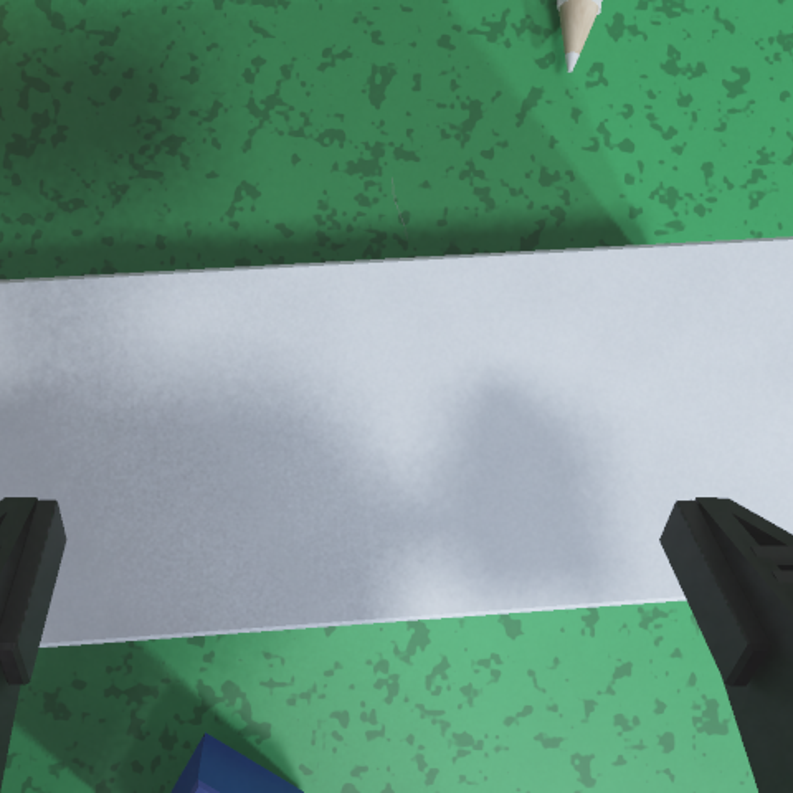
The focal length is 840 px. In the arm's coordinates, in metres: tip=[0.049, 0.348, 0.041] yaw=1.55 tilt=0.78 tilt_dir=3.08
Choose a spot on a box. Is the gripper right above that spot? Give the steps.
Box: at (387, 430)
Where the gripper would land, going straight down: (325, 506)
Error right in the picture ≈ 0.011 m
Error up in the picture ≈ 0.013 m
Picture right, in the arm's axes = (cos(yaw), sin(yaw)) = (cos(1.55), sin(1.55)) = (0.021, 1.000)
Picture up, in the arm's axes = (-sin(yaw), cos(yaw)) = (-1.000, 0.021)
Move = error right × picture right + error up × picture up = 0.011 × (0.021, 1.000) + 0.013 × (-1.000, 0.021) = (-0.013, 0.011) m
Goal = tip + move = (0.049, 0.348) + (-0.013, 0.011) = (0.036, 0.359) m
Length of the move = √((-0.013)² + 0.011²) = 0.017 m
Lined up (within 0.02 m)? 0.017 < 0.02, so yes
